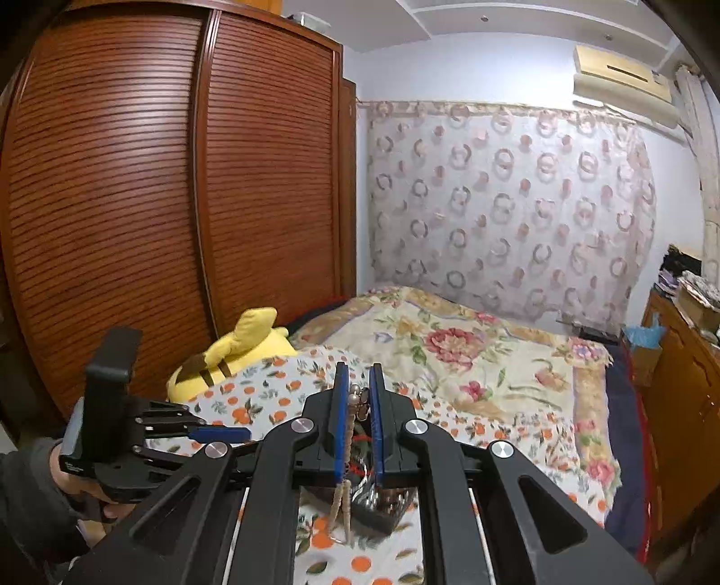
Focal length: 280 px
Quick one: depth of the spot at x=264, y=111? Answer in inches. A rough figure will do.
32 inches or so.
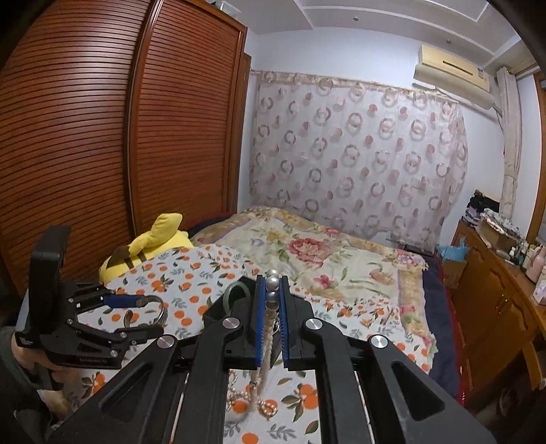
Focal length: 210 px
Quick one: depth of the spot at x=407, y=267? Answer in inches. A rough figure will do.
42 inches or so.
